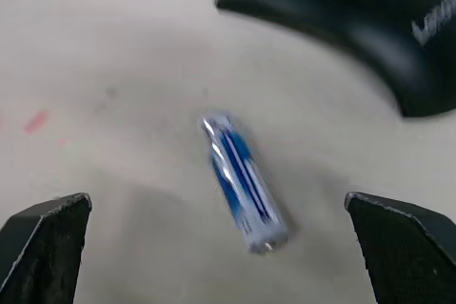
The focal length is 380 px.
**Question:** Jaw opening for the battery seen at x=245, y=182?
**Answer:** approximately 14 mm

